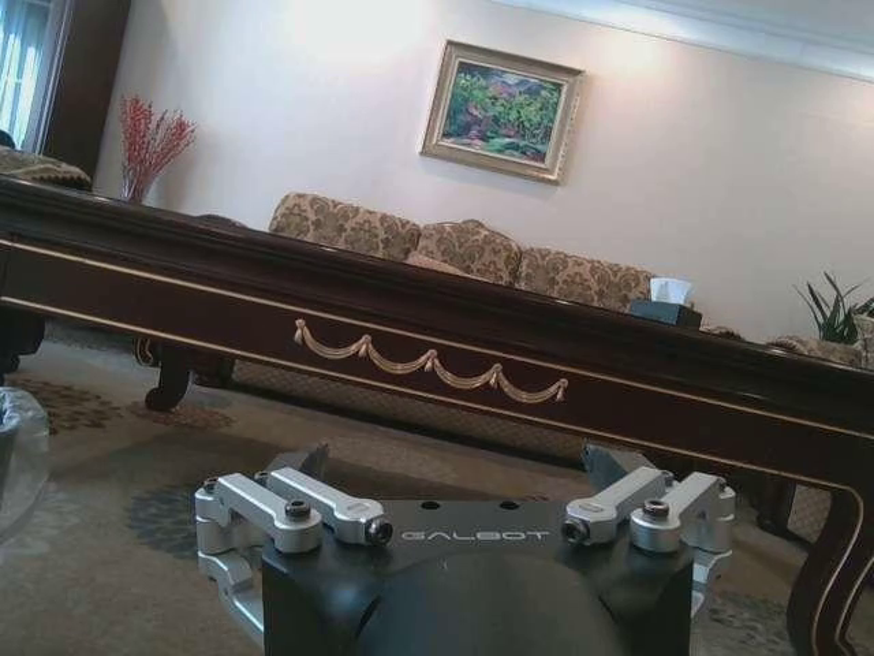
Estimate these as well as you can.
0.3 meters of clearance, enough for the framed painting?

No.

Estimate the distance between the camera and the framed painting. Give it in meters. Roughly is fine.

3.0 meters.

